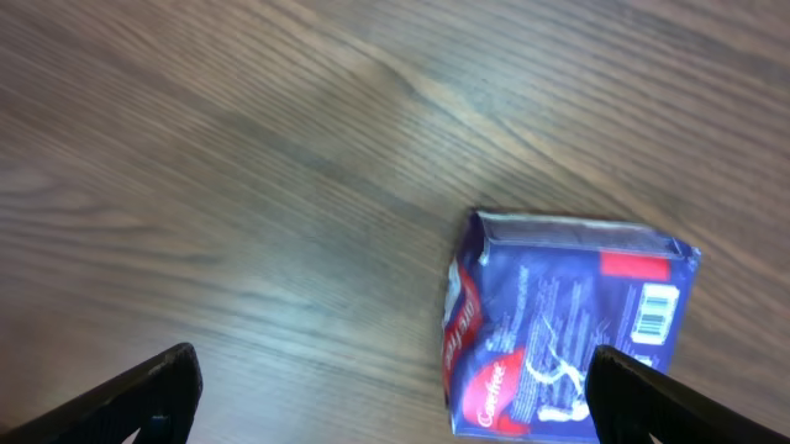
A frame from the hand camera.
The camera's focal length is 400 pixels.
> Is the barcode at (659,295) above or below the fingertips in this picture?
above
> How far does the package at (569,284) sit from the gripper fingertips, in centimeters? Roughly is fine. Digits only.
15
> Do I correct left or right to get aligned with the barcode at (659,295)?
right
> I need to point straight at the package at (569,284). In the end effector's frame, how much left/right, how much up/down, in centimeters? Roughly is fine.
right: 9; down: 5
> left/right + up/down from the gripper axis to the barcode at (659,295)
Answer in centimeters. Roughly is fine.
right: 14; down: 5
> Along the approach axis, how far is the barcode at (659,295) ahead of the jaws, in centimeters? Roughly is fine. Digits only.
10
